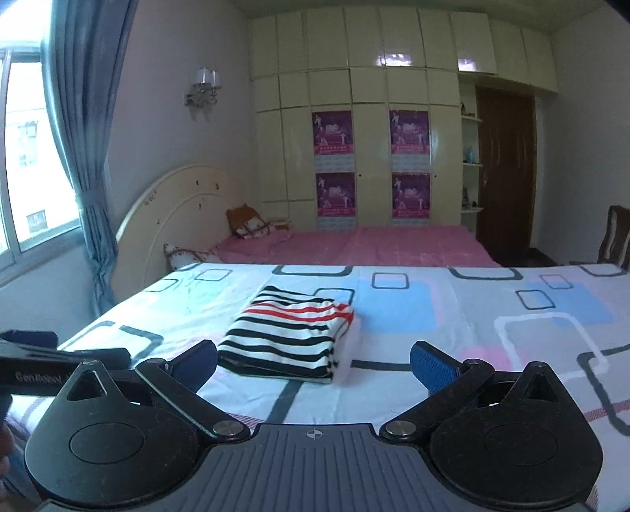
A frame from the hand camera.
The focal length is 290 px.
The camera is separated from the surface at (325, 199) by 2.86 meters.
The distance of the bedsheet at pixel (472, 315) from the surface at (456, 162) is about 2.46 meters.
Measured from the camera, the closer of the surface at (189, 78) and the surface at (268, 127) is the surface at (189, 78).
